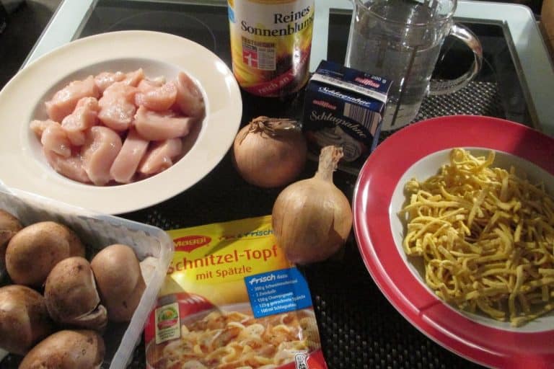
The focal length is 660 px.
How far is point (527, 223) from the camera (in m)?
0.562
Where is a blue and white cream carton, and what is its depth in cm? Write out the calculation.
Position in the image: (344, 111)
Edge pixels: (340, 65), (350, 166)
Size in pixels = √((350 - 340)² + (166 - 65)²) = 101 px
Physical size ≈ 8.9 cm
Distance = focal length × physical size / size in pixels = 660 × 8.9 / 101 = 58.2 cm
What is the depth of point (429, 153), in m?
0.597
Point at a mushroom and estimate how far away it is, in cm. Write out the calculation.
Position in the image: (40, 251)
Edge pixels: (7, 270), (73, 232)
Size in pixels = √((73 - 7)² + (270 - 232)²) = 76 px
Physical size ≈ 6.0 cm
Distance = focal length × physical size / size in pixels = 660 × 6.0 / 76 = 52.1 cm
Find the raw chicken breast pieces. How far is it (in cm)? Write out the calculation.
Position in the image: (117, 126)
Edge pixels: (41, 143), (204, 106)
Size in pixels = √((204 - 41)² + (143 - 106)²) = 167 px
Physical size ≈ 15.8 cm
Distance = focal length × physical size / size in pixels = 660 × 15.8 / 167 = 62.4 cm
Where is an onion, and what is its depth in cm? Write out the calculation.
Position in the image: (312, 213)
Edge pixels: (298, 262), (334, 147)
Size in pixels = √((334 - 298)² + (262 - 147)²) = 121 px
Physical size ≈ 10.3 cm
Distance = focal length × physical size / size in pixels = 660 × 10.3 / 121 = 56.2 cm
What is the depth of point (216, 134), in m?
0.616
